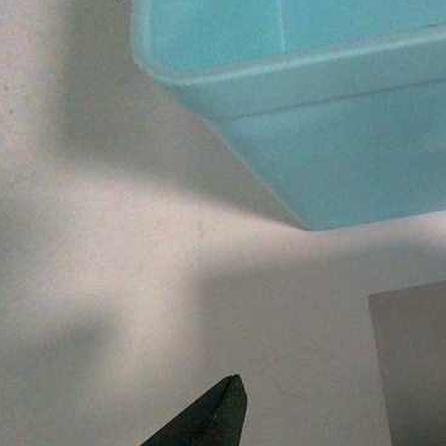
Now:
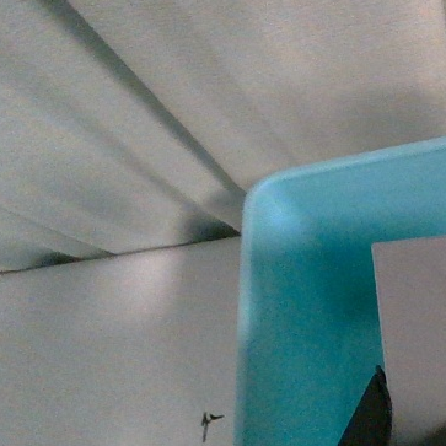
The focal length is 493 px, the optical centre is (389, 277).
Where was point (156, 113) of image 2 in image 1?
out of view
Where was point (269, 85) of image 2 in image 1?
out of view
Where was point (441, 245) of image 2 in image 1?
moved
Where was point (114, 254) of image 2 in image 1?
out of view
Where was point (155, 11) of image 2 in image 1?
out of view
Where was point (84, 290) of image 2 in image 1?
out of view
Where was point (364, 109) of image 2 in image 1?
out of view
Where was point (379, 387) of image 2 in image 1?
on the gripper
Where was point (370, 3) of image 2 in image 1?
out of view
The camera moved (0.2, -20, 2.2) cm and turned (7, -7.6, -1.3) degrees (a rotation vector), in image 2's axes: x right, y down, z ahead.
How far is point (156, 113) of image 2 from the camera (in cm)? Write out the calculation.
Same point in image 1: out of view, so can't triangulate
Depth by eye ≈ 19.8 cm
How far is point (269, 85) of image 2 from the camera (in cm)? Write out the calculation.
Same point in image 1: out of view, so can't triangulate
Depth by eye ≈ 17.4 cm
